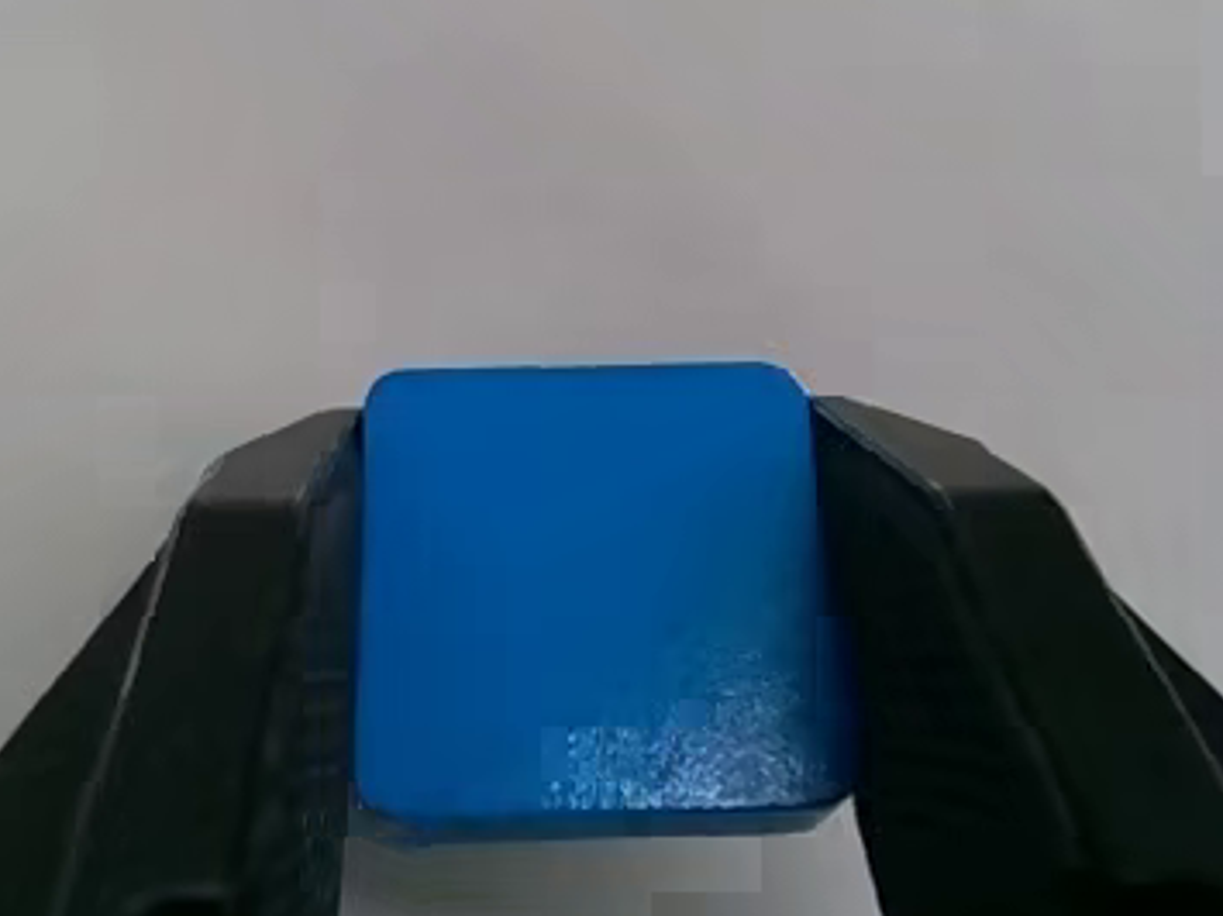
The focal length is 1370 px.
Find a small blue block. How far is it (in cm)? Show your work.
Pixel: (597, 635)
Opposite edges: (597, 370), (606, 835)
Size in pixels = sqrt((606 - 597)^2 + (835 - 370)^2) = 465 px
True size: about 3.0 cm
Depth = focal length * true size / size in pixels = 1370 * 3.0 / 465 = 8.8 cm
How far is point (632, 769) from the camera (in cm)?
8.4
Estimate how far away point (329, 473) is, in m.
0.081
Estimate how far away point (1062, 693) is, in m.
0.062
